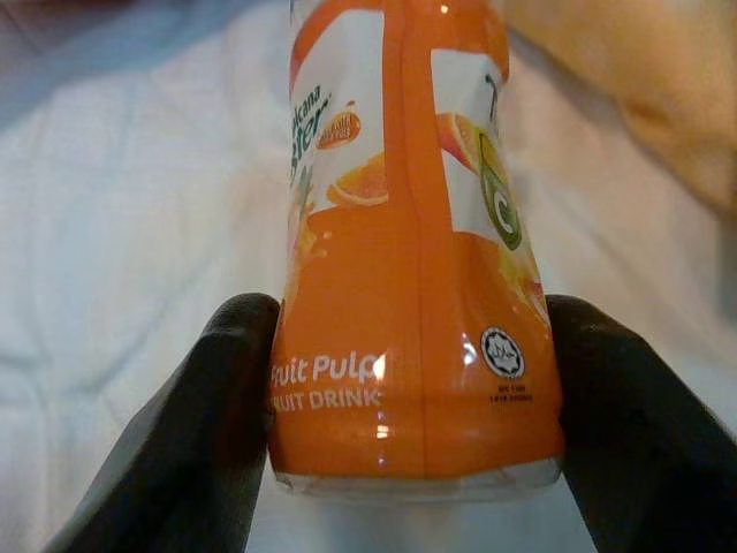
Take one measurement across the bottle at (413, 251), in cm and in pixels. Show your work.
Real size ≈ 4.4 cm
Endpoints: (289, 251), (532, 251)
Size in pixels = 532 - 289 = 243 px
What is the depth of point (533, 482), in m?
0.068
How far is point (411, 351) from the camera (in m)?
0.065
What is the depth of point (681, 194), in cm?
13.8
